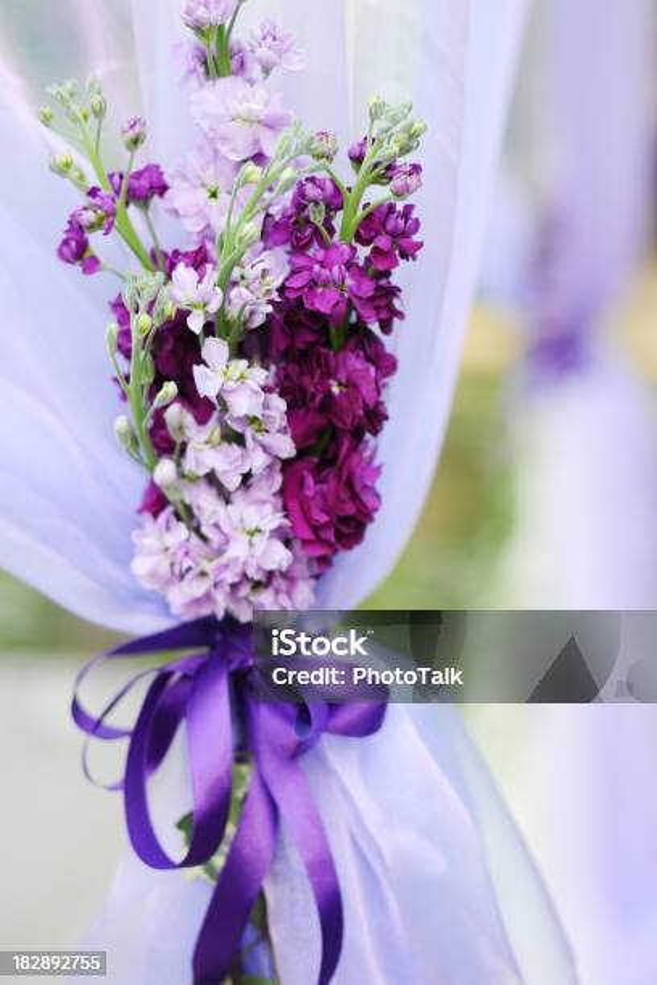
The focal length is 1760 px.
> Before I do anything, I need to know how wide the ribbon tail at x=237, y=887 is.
Approx. 23 millimeters.
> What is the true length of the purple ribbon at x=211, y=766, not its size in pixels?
Approx. 208 millimeters.
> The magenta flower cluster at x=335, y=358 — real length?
Approx. 193 millimeters.
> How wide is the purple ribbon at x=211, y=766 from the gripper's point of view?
Approx. 147 millimeters.
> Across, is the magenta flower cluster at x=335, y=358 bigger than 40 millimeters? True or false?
True.
